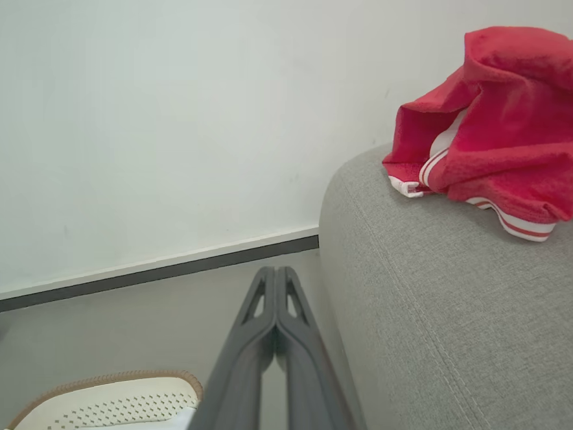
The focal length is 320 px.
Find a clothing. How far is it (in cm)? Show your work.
Location: (533, 126)
Edge pixels: (538, 28), (538, 240)
Size in pixels = 240 - 28 = 212 px
Real size ~ 14.9 cm
Depth = focal length * real size / size in pixels = 320 * 14.9 / 212 = 22.5 cm
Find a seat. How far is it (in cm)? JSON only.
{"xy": [481, 309], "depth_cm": 20.9}
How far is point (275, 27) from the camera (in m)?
0.55
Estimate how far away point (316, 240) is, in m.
0.81
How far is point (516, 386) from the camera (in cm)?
17.1
